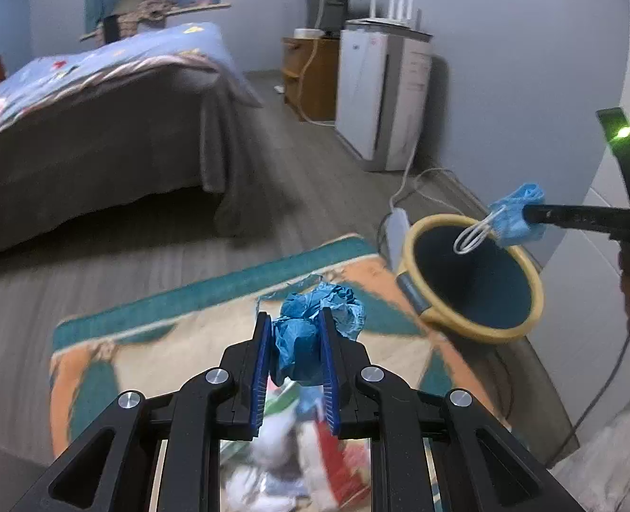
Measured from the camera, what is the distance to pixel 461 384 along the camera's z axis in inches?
11.50

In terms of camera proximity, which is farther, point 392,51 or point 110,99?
point 392,51

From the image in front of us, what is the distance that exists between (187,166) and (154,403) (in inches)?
28.37

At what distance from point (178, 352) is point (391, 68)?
103.6 centimetres

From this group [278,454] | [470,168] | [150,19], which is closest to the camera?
[278,454]

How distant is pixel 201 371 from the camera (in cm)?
30.0

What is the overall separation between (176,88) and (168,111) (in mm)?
59

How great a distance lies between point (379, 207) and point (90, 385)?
91.7 cm

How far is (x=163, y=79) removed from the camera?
53.7 cm

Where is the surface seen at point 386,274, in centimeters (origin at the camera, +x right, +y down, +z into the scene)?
(10.3, 2.7, 41.5)

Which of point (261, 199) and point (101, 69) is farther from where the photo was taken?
point (261, 199)

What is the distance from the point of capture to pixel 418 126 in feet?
3.40

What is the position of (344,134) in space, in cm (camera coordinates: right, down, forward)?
(14.3, -55.8, 125.9)

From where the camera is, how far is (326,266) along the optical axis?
0.41m

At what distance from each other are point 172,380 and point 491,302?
22.12 inches

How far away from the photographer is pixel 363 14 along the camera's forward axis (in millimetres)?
1028

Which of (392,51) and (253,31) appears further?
(253,31)

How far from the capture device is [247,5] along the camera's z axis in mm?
2072

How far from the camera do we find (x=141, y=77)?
1.690 feet

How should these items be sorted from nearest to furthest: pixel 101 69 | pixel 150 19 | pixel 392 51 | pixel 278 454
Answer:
pixel 278 454, pixel 101 69, pixel 392 51, pixel 150 19

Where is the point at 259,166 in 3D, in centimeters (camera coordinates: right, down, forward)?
(-22.2, -35.8, 111.6)

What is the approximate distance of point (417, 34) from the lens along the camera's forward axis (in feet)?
2.53

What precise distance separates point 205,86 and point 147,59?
189mm
